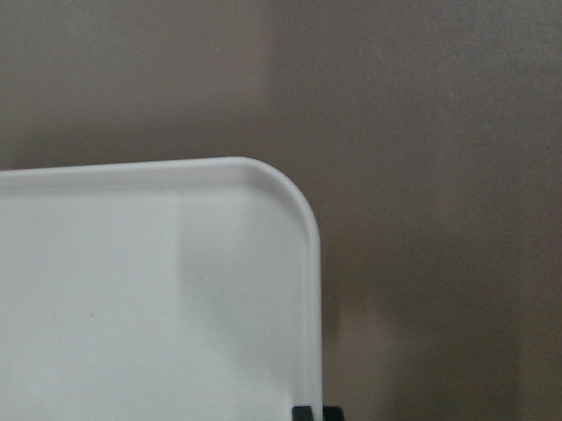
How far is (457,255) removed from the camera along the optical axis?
0.18 meters

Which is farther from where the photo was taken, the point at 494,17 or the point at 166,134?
the point at 166,134

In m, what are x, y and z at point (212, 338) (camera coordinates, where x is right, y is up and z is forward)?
(-0.031, -0.059, 0.184)

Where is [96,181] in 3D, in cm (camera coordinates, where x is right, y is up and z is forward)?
(-9.4, 1.4, 20.6)

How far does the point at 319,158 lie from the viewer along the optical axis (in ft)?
0.69

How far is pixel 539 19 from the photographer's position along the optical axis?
17.2 cm

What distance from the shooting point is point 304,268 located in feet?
0.58

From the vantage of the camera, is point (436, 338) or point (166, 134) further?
point (166, 134)

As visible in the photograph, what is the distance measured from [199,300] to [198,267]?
0.050 ft

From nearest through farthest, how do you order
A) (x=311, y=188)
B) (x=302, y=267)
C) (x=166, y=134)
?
(x=302, y=267), (x=311, y=188), (x=166, y=134)

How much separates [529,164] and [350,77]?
0.297 feet

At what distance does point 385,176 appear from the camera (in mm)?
197

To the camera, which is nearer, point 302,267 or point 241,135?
point 302,267

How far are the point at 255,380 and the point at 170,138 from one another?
0.480ft

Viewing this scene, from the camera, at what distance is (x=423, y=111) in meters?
0.19

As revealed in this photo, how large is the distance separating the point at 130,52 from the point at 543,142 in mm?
234

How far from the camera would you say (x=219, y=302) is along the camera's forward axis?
186mm

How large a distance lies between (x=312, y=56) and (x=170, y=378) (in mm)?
173

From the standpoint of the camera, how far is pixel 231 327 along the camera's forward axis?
183mm

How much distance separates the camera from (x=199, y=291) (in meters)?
0.19

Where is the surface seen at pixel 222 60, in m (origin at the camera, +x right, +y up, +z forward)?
(-0.033, 0.084, 0.231)

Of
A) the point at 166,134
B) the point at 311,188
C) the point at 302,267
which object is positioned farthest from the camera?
the point at 166,134

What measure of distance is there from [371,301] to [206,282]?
0.264 feet
